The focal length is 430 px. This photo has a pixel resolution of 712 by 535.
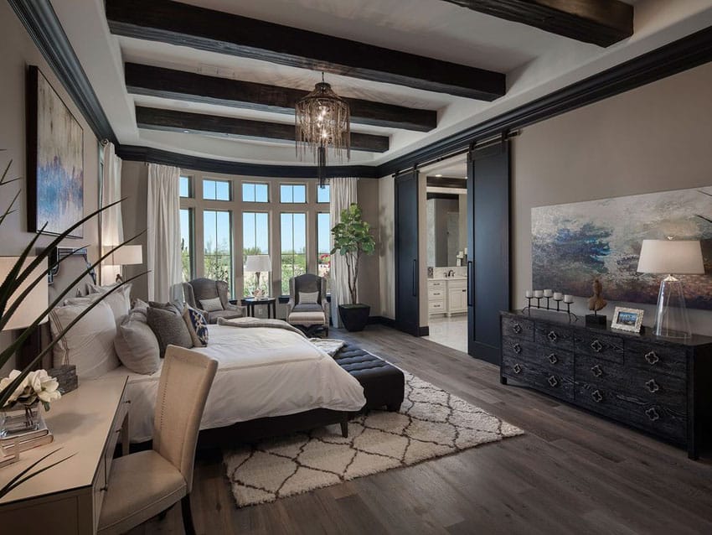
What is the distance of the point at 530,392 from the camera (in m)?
4.11

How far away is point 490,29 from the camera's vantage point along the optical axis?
3.53 metres

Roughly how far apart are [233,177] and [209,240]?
1.16m

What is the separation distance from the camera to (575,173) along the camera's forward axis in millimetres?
4051

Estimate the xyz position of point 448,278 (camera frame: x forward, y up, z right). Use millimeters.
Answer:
(8594, -226, 1848)

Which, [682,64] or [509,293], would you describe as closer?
[682,64]

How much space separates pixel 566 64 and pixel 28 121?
3.99 metres

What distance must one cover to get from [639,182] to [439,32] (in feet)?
6.72

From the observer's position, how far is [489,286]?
5.19 meters

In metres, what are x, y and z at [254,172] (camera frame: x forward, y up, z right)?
(7.43, 1.64, -1.76)

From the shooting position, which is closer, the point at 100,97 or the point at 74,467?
the point at 74,467

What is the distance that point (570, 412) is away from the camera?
11.9 feet

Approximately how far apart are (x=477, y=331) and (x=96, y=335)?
4.17 metres

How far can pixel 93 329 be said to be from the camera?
2643 mm

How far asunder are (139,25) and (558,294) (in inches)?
157

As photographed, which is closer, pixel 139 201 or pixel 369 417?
pixel 369 417

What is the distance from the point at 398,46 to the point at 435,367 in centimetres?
338

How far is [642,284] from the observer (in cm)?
349

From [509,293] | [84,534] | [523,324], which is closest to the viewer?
[84,534]

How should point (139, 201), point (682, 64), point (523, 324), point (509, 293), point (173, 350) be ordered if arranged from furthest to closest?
1. point (139, 201)
2. point (509, 293)
3. point (523, 324)
4. point (682, 64)
5. point (173, 350)

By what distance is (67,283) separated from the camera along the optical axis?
322 cm

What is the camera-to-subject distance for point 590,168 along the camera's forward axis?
3.91m

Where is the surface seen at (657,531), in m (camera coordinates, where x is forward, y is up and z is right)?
(2.11, -1.29, 1.48)
